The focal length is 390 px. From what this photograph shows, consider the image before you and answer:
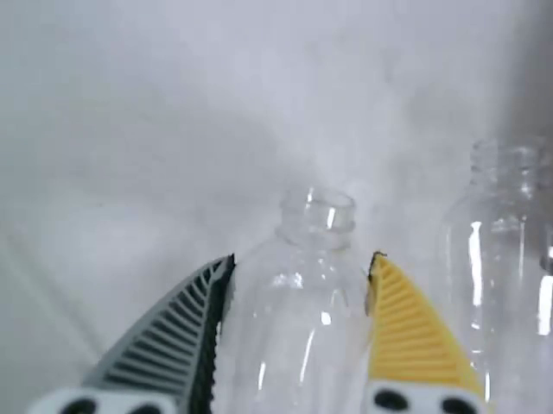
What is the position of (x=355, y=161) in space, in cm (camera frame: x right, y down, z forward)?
(2.5, -1.5, 12.7)

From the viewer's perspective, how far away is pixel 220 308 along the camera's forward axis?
0.107 m

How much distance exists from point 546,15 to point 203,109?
4.12 inches

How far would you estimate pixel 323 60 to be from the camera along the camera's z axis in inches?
4.65

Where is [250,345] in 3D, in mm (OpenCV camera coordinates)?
(-10, 50, 143)

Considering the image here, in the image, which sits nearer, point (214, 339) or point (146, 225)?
point (214, 339)

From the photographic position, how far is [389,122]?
0.402 ft

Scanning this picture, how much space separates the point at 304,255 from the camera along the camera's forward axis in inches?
5.25

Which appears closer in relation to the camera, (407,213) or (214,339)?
(214,339)

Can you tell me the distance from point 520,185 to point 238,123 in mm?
95

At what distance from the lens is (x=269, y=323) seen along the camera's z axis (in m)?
0.139

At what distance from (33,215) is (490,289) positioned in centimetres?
16.4

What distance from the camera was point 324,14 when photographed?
115mm

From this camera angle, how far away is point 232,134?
125 millimetres

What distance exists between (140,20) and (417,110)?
0.088 m

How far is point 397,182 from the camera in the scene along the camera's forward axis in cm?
12.9

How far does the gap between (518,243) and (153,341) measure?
0.122 metres

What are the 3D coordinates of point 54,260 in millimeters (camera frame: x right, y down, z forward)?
(-80, 19, 142)

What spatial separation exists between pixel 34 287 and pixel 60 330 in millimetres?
20

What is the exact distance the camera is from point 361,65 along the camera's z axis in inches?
4.61

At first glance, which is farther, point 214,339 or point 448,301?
point 448,301
